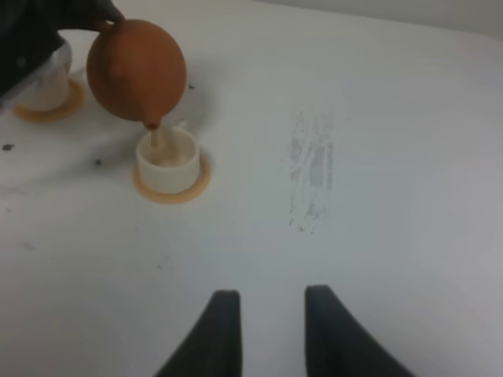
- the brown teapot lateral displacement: left: 8.3 cm
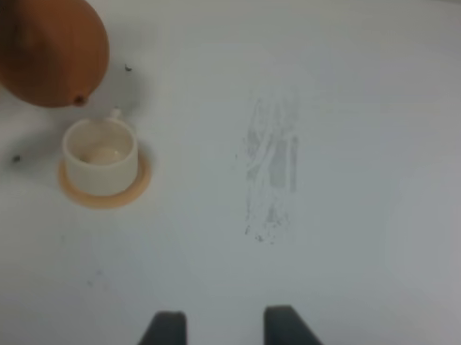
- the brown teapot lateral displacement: left: 9.8 cm
